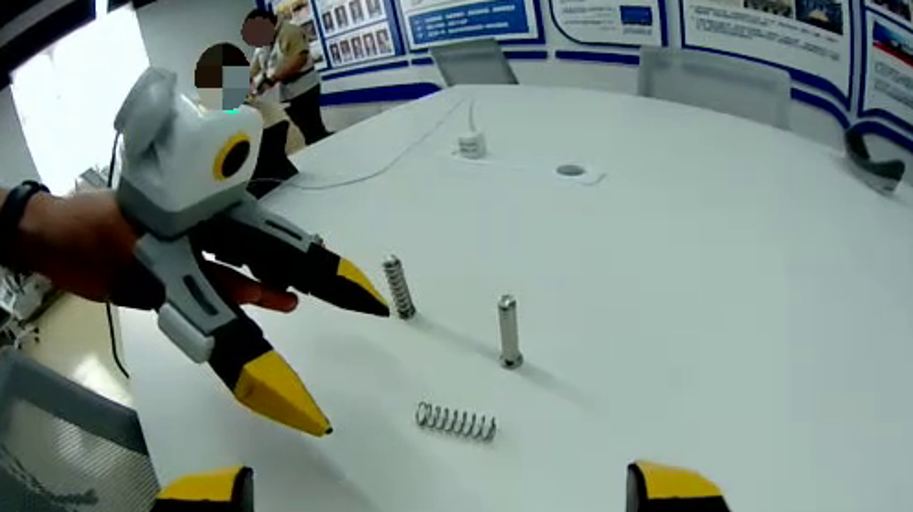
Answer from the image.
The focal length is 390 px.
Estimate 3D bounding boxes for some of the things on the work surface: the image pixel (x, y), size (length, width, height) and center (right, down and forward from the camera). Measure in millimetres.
- silver metal pin: [511, 356]; [15, 7, 56]; [36, 53, 250] mm

